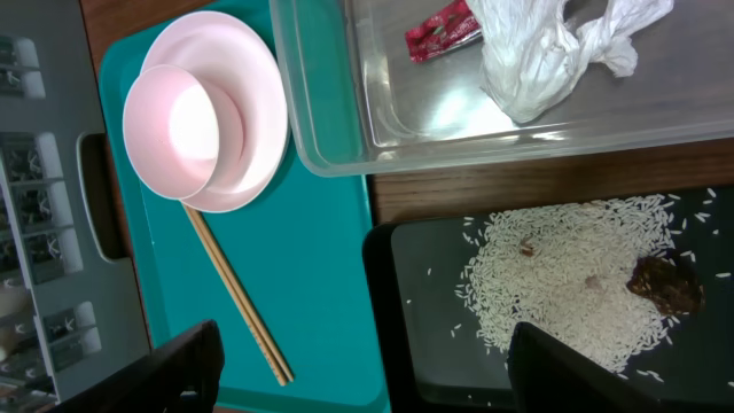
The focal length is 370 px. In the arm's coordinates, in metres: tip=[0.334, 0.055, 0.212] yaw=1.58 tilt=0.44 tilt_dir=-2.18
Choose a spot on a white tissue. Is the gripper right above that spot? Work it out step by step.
White tissue: at (536, 57)
Spot straight below the gripper: (463, 203)
Offset right in the picture ≈ 0.043 m
Offset up in the picture ≈ 0.099 m
Picture right, in the arm's axes = (cos(yaw), sin(yaw)) = (cos(1.58), sin(1.58)) = (-0.009, 1.000)
Picture up, in the arm's axes = (-sin(yaw), cos(yaw)) = (-1.000, -0.009)
Move = offset right * picture right + offset up * picture up = 0.043 * (-0.009, 1.000) + 0.099 * (-1.000, -0.009) = (-0.099, 0.042) m
New position = tip + move = (0.334, 0.055) + (-0.099, 0.042) = (0.235, 0.097) m
Distance to move = sqrt((-0.099)^2 + 0.042^2) = 0.108 m
Lined up (within 0.02 m)? 0.108 >= 0.02, so no
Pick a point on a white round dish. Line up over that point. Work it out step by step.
White round dish: at (208, 44)
Spot straight below the gripper: (463, 203)
Offset right in the picture ≈ -0.249 m
Offset up in the picture ≈ 0.140 m
Picture right, in the arm's axes = (cos(yaw), sin(yaw)) = (cos(1.58), sin(1.58)) = (-0.009, 1.000)
Picture up, in the arm's axes = (-sin(yaw), cos(yaw)) = (-1.000, -0.009)
Move = offset right * picture right + offset up * picture up = -0.249 * (-0.009, 1.000) + 0.140 * (-1.000, -0.009) = (-0.138, -0.250) m
New position = tip + move = (0.334, 0.055) + (-0.138, -0.250) = (0.196, -0.195) m
Distance to move = sqrt((-0.138)^2 + (-0.250)^2) = 0.286 m
Lined up before the move (within 0.02 m)? 0.286 >= 0.02, so no
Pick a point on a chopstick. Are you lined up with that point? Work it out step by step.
Chopstick: at (276, 361)
Spot straight below the gripper: (463, 203)
Offset right in the picture ≈ -0.180 m
Offset up in the picture ≈ -0.180 m
Picture right, in the arm's axes = (cos(yaw), sin(yaw)) = (cos(1.58), sin(1.58)) = (-0.009, 1.000)
Picture up, in the arm's axes = (-sin(yaw), cos(yaw)) = (-1.000, -0.009)
Move = offset right * picture right + offset up * picture up = -0.180 * (-0.009, 1.000) + (-0.180) * (-1.000, -0.009) = (0.182, -0.178) m
New position = tip + move = (0.334, 0.055) + (0.182, -0.178) = (0.516, -0.123) m
Distance to move = sqrt(0.182^2 + (-0.178)^2) = 0.255 m
Lined up (within 0.02 m)? 0.255 >= 0.02, so no
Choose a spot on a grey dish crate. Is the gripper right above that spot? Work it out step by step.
Grey dish crate: at (72, 325)
Spot straight below the gripper: (463, 203)
Offset right in the picture ≈ -0.395 m
Offset up in the picture ≈ -0.151 m
Picture right, in the arm's axes = (cos(yaw), sin(yaw)) = (cos(1.58), sin(1.58)) = (-0.009, 1.000)
Picture up, in the arm's axes = (-sin(yaw), cos(yaw)) = (-1.000, -0.009)
Move = offset right * picture right + offset up * picture up = -0.395 * (-0.009, 1.000) + (-0.151) * (-1.000, -0.009) = (0.155, -0.394) m
New position = tip + move = (0.334, 0.055) + (0.155, -0.394) = (0.489, -0.339) m
Distance to move = sqrt(0.155^2 + (-0.394)^2) = 0.423 m
Lined up (within 0.02 m)? 0.423 >= 0.02, so no
